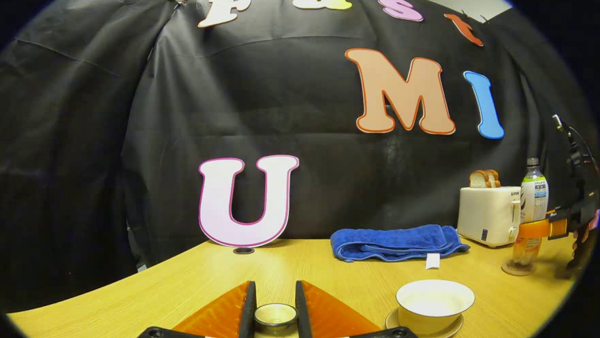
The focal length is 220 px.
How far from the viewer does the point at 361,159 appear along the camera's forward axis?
2.060 feet

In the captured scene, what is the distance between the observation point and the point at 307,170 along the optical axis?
62.9cm

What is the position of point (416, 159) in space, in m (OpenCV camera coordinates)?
(0.379, -0.040, 0.639)

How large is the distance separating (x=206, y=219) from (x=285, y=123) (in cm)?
39.0

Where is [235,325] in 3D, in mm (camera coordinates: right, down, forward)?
(-28, 82, 73)

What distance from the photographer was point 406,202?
62.7cm

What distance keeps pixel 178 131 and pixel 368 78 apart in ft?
2.25

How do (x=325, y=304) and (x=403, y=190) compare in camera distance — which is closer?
(x=325, y=304)

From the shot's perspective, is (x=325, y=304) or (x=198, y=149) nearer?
(x=325, y=304)

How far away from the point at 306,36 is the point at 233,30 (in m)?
0.33

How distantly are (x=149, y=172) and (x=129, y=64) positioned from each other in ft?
1.81

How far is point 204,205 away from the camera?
55.4cm

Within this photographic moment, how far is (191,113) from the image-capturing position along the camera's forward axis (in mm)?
707

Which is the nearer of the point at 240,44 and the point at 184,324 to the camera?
the point at 184,324

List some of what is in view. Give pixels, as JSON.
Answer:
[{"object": "blue towel", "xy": [397, 241]}]

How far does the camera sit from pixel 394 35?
0.69m

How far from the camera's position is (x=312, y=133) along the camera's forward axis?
630 millimetres

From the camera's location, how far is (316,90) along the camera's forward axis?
64.4 centimetres
